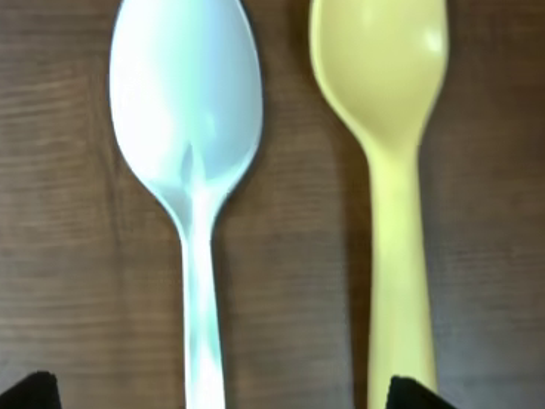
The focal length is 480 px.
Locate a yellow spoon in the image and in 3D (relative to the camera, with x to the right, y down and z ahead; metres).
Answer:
(382, 45), at (0.025, -0.037, 0.117)

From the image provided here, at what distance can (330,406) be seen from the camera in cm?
15.3

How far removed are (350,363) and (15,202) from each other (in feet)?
0.357

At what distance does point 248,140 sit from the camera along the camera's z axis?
12.1cm

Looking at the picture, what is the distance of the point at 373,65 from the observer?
4.64 inches

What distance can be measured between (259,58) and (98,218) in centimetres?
6.0

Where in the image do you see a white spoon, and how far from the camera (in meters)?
(190,119), 0.118 meters

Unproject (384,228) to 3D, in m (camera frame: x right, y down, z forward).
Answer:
(0.029, 0.007, 0.130)

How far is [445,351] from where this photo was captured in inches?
6.15

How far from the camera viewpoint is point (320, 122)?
0.430 ft

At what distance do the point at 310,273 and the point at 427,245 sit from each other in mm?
36

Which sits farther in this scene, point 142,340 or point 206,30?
point 142,340

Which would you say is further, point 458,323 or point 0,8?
point 458,323

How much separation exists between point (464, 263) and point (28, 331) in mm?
129

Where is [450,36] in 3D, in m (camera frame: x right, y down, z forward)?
(0.046, -0.044, 0.133)

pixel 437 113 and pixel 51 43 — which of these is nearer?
pixel 51 43

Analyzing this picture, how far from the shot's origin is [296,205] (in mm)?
135

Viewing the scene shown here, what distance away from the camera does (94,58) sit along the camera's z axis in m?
0.117

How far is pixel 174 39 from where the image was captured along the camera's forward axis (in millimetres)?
114
